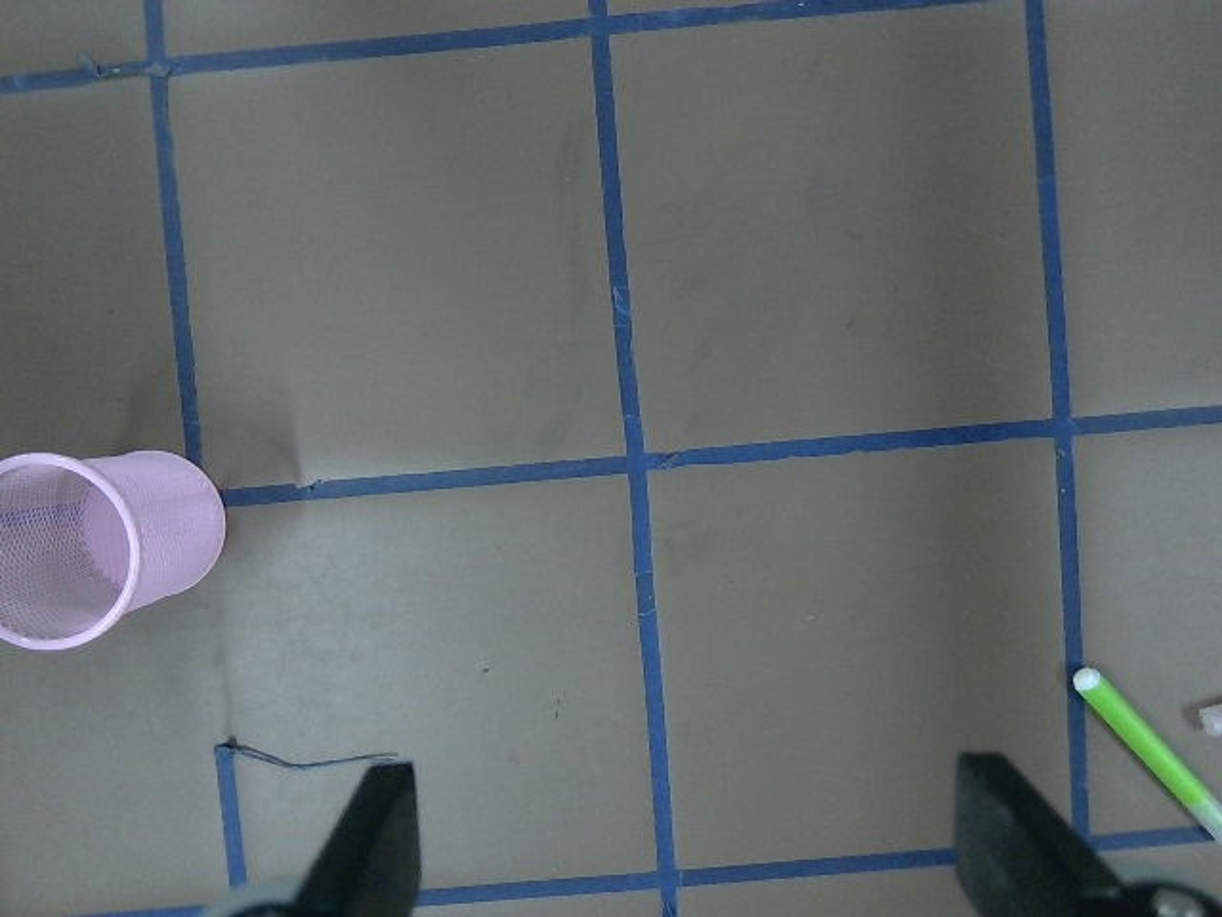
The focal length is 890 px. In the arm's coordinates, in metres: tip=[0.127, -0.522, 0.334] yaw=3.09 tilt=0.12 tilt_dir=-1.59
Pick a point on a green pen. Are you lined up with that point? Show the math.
Green pen: at (1093, 686)
Going straight down, the gripper lands at: (642, 566)
Error right in the image ≈ 0.246 m
Error up in the image ≈ -0.071 m
Image right, in the arm's axes = (cos(yaw), sin(yaw)) = (cos(3.09), sin(3.09)) = (-0.999, 0.052)
Image up, in the arm's axes = (-sin(yaw), cos(yaw)) = (-0.052, -0.999)
Move = error right × image right + error up × image up = 0.246 × (-0.999, 0.052) + (-0.071) × (-0.052, -0.999) = (-0.242, 0.084) m
New position = tip + move = (0.127, -0.522) + (-0.242, 0.084) = (-0.115, -0.438) m
Length of the move = √((-0.242)² + 0.084²) = 0.256 m
Lined up (within 0.02 m)? 0.256 ≥ 0.02, so no
